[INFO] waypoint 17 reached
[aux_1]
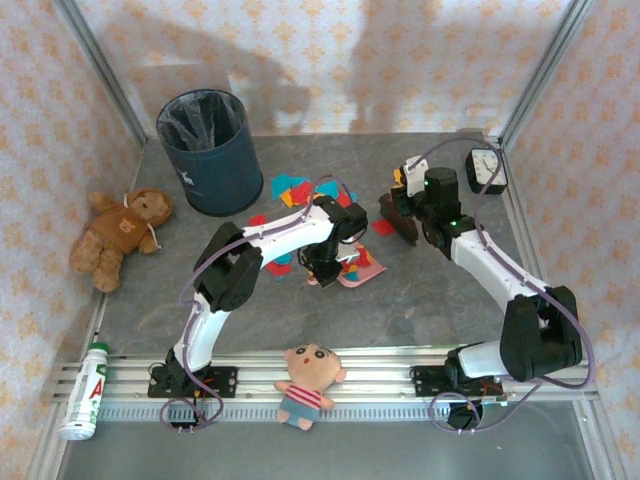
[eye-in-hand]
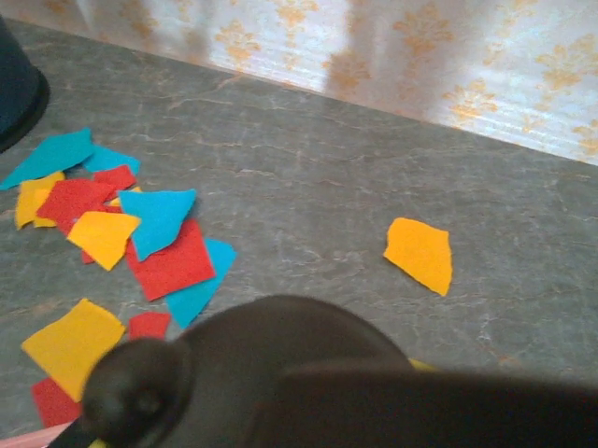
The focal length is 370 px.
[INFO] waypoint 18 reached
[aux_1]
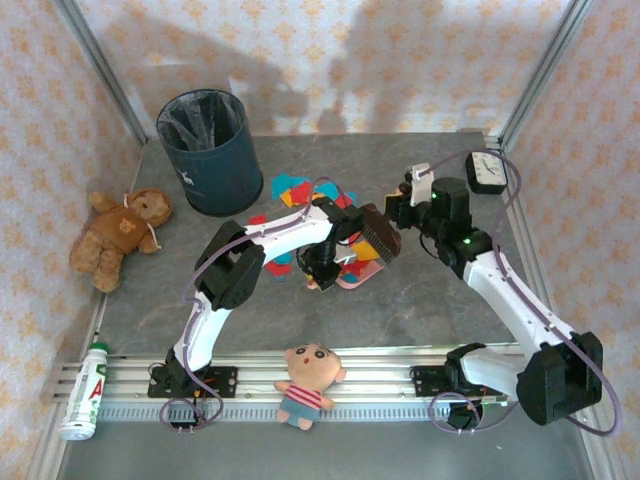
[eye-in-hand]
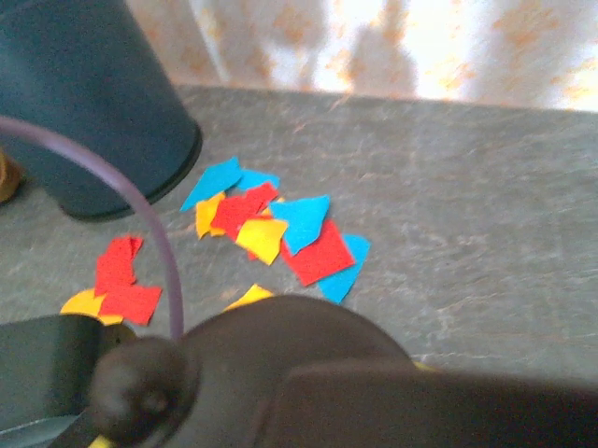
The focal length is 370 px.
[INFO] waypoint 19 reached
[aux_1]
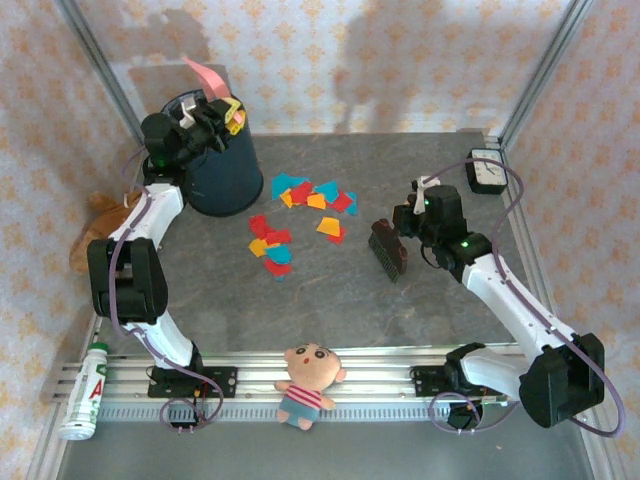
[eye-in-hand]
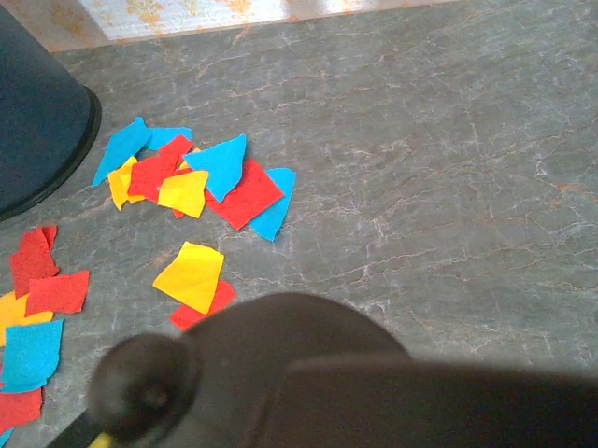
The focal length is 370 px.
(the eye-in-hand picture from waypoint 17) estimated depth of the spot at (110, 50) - 19.4 inches
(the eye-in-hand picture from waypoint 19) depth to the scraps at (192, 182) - 14.9 inches
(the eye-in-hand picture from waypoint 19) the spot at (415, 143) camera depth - 13.6 inches
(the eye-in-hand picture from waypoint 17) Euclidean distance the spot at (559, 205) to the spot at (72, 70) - 23.3 inches
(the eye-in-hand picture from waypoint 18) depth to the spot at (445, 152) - 16.9 inches
